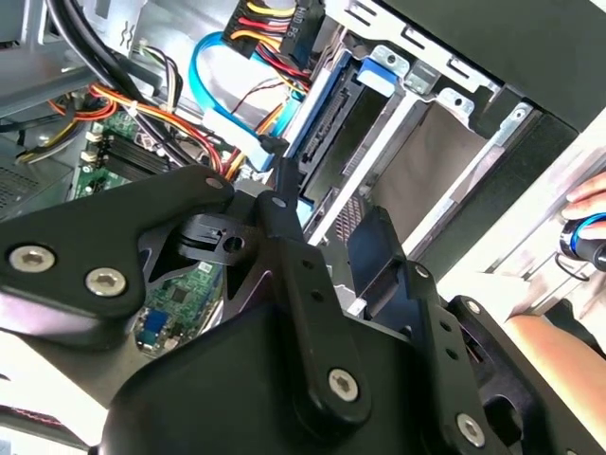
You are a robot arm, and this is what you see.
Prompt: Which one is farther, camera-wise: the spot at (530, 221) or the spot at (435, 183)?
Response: The spot at (530, 221).

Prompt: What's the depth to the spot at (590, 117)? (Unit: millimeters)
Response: 149 millimeters.

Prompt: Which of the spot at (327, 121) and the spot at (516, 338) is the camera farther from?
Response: The spot at (516, 338).

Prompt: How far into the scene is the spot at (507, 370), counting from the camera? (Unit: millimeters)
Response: 103 millimeters.

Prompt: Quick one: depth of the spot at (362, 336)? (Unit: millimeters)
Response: 89 millimeters.

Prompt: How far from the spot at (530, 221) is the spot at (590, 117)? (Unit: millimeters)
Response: 253 millimeters.

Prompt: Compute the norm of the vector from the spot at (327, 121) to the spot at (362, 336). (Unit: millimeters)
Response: 117 millimeters.

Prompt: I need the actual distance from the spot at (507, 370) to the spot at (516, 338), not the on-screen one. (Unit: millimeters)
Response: 373 millimeters.

